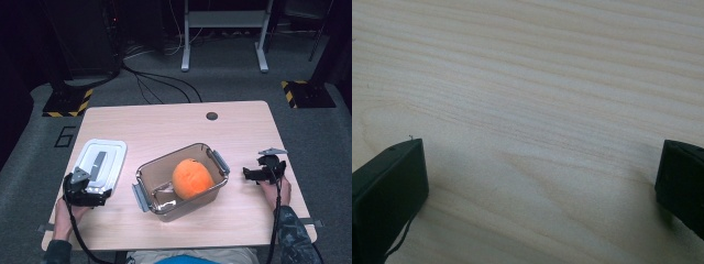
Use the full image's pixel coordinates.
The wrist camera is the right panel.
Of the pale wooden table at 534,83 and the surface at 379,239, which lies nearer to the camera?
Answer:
The surface at 379,239
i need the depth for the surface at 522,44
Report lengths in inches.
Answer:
5.3 in
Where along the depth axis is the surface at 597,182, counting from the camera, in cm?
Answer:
10.1 cm
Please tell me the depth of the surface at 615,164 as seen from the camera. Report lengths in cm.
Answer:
10.5 cm
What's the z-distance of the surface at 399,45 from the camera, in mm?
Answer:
133 mm
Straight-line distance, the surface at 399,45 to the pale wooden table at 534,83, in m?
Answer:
0.081 m
